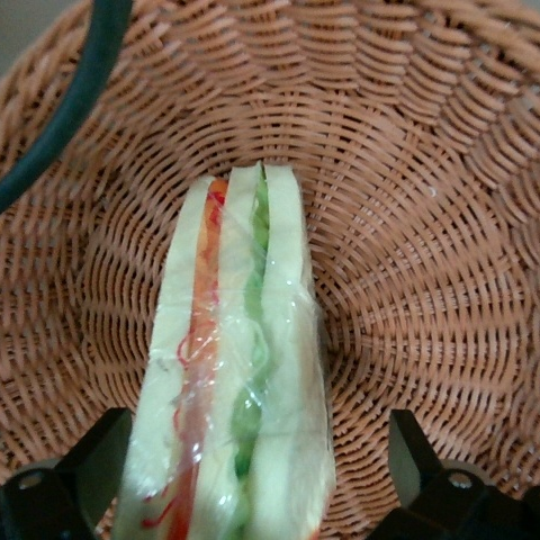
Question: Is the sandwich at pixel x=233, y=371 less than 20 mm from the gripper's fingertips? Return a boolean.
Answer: False

